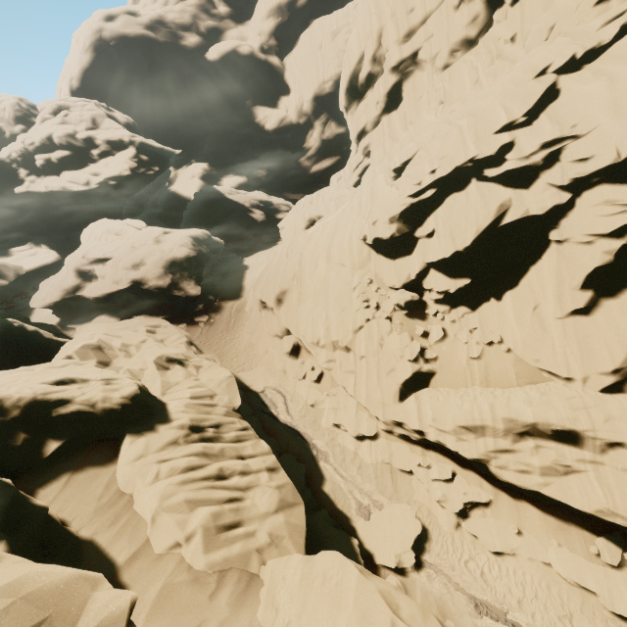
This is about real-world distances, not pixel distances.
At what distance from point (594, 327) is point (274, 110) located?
86.8m

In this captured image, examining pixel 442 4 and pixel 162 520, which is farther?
pixel 442 4

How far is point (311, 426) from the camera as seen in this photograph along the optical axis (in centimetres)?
1750

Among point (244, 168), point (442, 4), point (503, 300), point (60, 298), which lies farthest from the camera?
point (244, 168)

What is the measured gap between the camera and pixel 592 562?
35.9ft

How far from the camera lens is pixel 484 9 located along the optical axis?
70.8 ft

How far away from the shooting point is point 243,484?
1113 cm

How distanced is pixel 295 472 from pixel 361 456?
3.48m

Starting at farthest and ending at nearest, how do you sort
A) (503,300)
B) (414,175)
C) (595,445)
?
1. (414,175)
2. (503,300)
3. (595,445)

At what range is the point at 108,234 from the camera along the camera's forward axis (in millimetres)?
34344

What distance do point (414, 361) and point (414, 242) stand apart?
21.9 ft

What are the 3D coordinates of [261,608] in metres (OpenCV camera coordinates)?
(-1.25, 7.03, 7.46)

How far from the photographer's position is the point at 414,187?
17.0 m

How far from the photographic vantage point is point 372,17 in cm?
2978

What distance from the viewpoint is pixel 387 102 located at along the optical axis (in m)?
32.3

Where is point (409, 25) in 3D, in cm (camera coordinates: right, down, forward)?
(833, -2507, 2733)

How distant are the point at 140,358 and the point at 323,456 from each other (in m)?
10.4

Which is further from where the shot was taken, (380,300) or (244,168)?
(244,168)

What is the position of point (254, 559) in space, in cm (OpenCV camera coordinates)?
(-169, 703, 895)

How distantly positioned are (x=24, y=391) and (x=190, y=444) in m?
5.65

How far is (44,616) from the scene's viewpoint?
500cm

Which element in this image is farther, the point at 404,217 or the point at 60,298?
the point at 60,298

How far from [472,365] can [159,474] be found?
13277 mm
